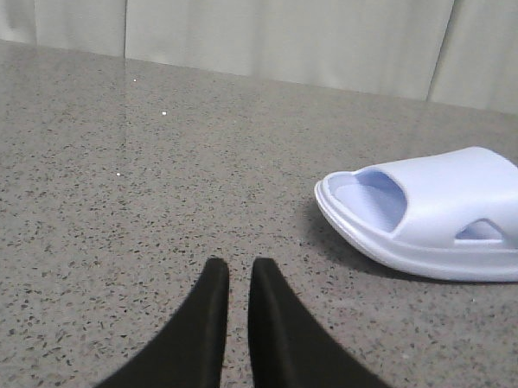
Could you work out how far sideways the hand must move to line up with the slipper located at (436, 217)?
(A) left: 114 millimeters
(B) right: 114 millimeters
B

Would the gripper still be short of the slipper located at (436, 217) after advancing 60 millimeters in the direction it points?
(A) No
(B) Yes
B

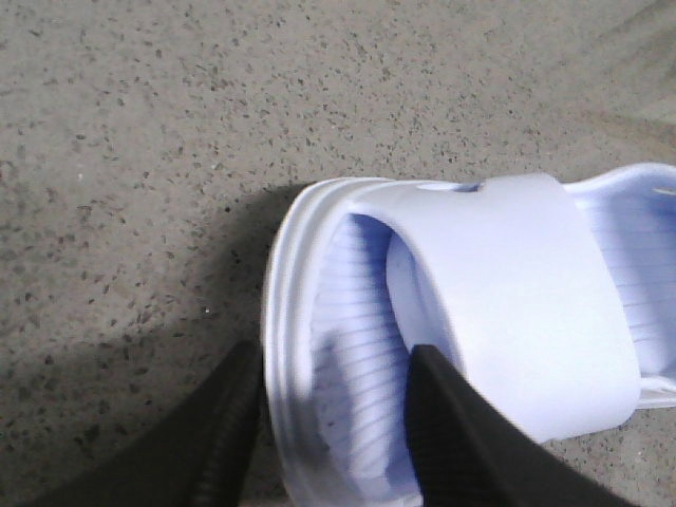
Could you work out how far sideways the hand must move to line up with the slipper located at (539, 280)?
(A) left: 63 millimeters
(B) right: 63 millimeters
B

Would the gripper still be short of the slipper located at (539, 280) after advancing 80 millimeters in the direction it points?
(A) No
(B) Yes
A

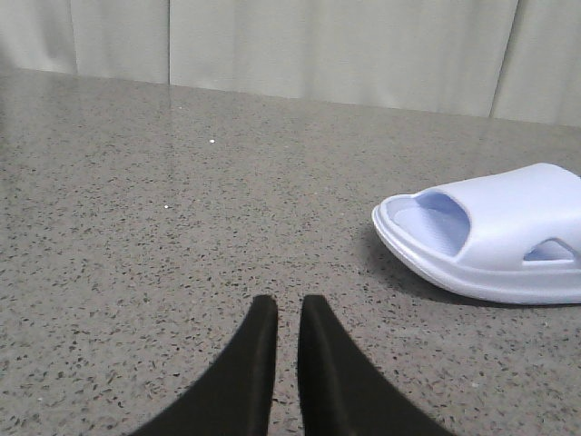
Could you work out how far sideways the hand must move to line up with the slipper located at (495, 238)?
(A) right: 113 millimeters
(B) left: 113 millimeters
A

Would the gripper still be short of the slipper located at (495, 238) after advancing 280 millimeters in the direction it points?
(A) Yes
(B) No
B

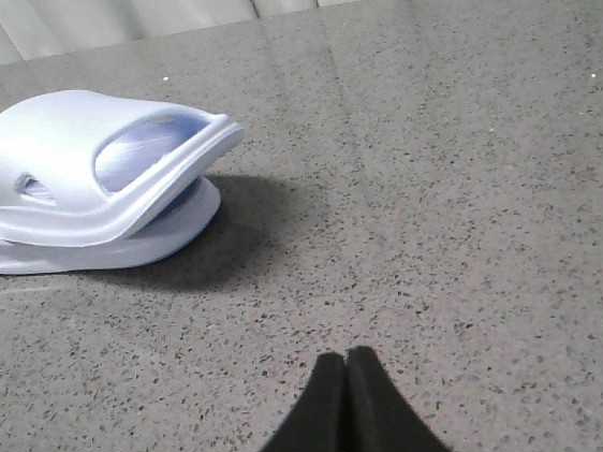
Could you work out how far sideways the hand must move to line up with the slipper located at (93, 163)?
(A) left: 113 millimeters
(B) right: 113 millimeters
A

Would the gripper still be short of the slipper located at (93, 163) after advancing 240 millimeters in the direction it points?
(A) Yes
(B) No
B

